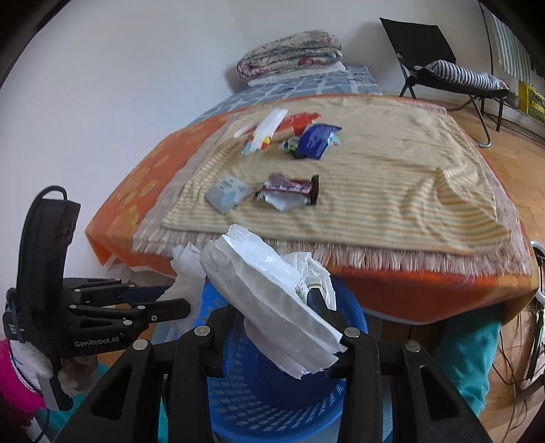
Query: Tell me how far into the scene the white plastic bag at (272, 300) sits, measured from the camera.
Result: Close to 3.3 in.
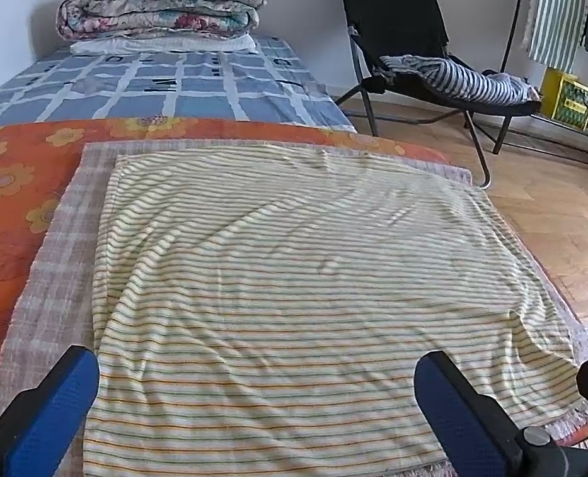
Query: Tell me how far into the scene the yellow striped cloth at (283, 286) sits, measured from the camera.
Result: Close to 14.8 in.
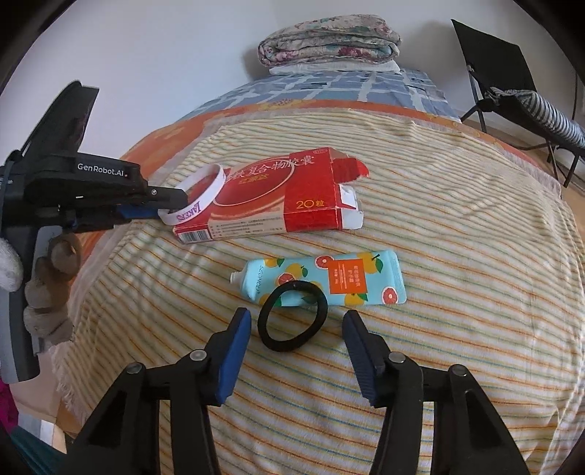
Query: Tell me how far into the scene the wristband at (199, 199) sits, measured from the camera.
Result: Close to 6.6 in.
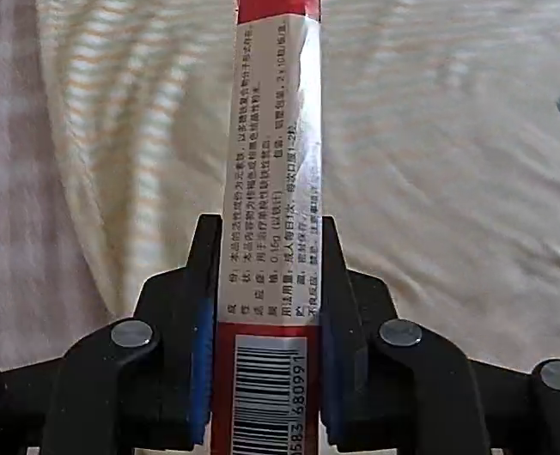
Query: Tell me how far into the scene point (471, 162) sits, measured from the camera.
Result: Close to 11.2 in.
